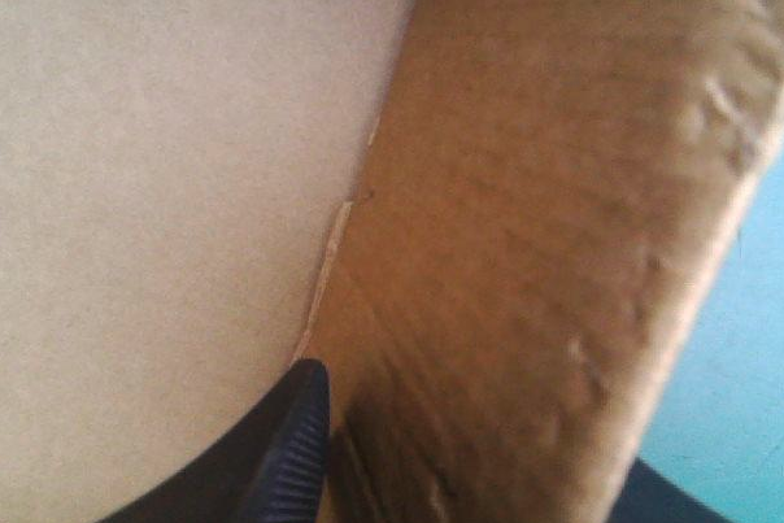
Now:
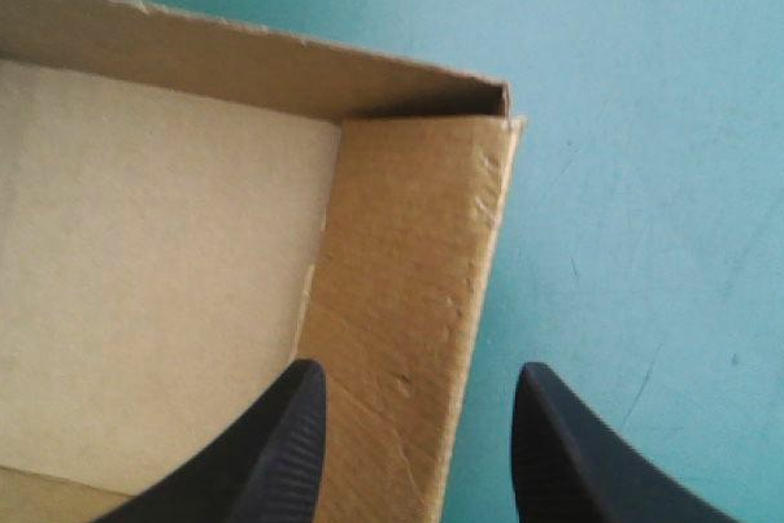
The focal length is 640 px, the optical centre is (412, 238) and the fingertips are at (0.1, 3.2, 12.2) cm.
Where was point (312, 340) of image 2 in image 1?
[327, 329]
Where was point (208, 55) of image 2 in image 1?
out of view
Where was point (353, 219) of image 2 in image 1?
[413, 128]
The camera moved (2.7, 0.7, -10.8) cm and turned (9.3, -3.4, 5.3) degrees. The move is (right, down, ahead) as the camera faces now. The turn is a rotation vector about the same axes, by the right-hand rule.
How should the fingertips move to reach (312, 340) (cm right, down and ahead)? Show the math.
Same point in image 1: (327, 329)
Lens distortion: small
With the camera's turn undone = (327, 329) rotated by (-9.3, 3.4, -5.3) degrees = (377, 444)
Disparity in y = 444 - 340 = 104 px
Pixels from centre = 444 - 238 = 206 px
Depth = (focal length * move down - pixels from centre * move ahead) / disparity = (640 * 0.7 - 206 * (-10.8)) / 104 = (448 - (-2224.8)) / 104 = 2672.8 / 104 = 25.7 cm
Right of the camera = (x - centre x) * depth / focal length = (312 - 412) * 25.7 / 640 = -4.0 cm
Down from the camera = (y - centre y) * depth / focal length = (340 - 238) * 25.7 / 640 = 4.1 cm
From the fingertips = (right, down, depth) - fingertips = (-4.0, 4.1, 25.7) - (0.1, 3.2, 12.2) = (-4.1, 0.9, 13.5) cm
Between the fingers? no
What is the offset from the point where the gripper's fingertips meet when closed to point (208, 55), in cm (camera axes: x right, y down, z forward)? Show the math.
Same point in image 1: out of view, so can't triangulate
Estimated depth ≈ 20.7 cm
Right of the camera = (x - centre x) * depth / focal length = (208 - 412) * 20.7 / 640 = -6.6 cm
Down from the camera = (y - centre y) * depth / focal length = (55 - 238) * 20.7 / 640 = -5.9 cm
From the fingertips = (right, down, depth) - fingertips = (-6.6, -5.9, 20.7) - (0.1, 3.2, 12.2) = (-6.7, -9.1, 8.5) cm
Between the fingers? no
